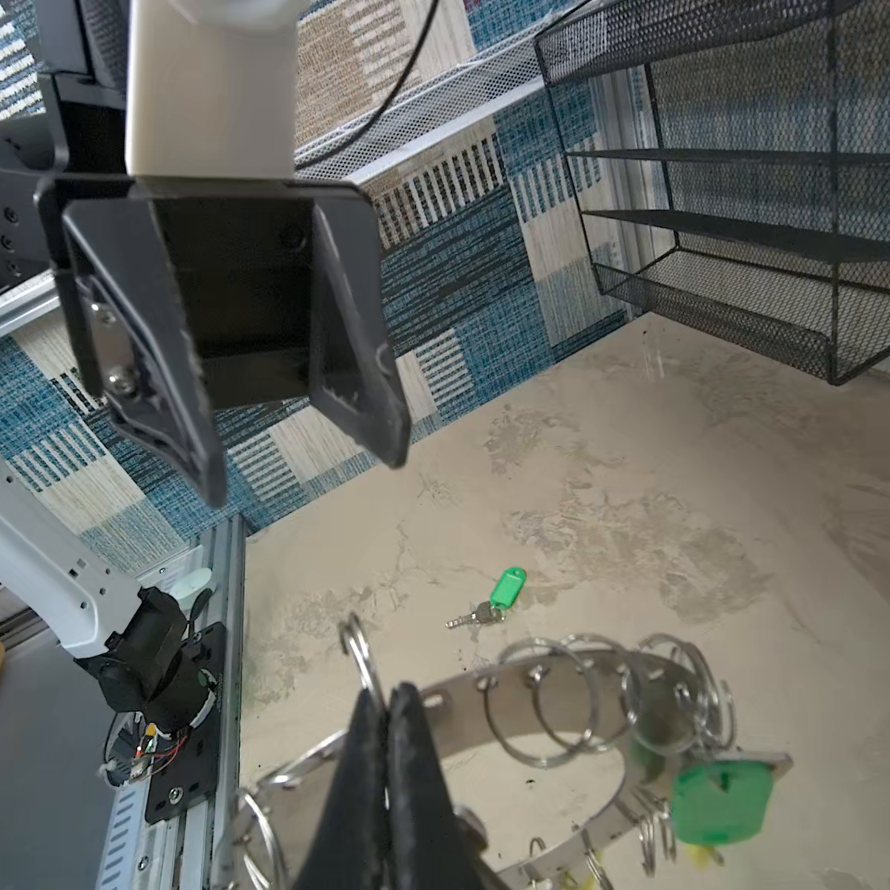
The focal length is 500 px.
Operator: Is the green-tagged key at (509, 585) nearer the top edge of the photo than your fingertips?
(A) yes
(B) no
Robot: (A)
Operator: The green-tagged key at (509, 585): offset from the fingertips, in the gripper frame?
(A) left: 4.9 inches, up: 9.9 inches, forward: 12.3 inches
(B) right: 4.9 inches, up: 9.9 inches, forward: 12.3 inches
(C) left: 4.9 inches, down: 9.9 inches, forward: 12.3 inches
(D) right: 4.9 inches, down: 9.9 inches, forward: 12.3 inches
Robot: (D)
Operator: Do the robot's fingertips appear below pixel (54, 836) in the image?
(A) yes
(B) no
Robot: (B)
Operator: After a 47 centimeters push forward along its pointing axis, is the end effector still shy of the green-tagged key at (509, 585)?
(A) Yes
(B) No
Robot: (B)
